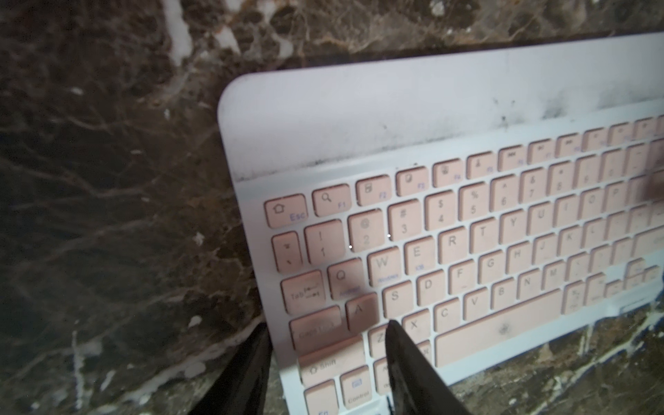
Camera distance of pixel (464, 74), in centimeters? Around 8.9 cm.
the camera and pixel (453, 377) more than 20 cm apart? Nope.
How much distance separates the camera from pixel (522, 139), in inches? Around 3.9 in.
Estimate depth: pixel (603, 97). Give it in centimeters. Around 10.5 cm.
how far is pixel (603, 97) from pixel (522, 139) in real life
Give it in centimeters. Around 4.7 cm.
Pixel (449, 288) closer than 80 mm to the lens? Nope.
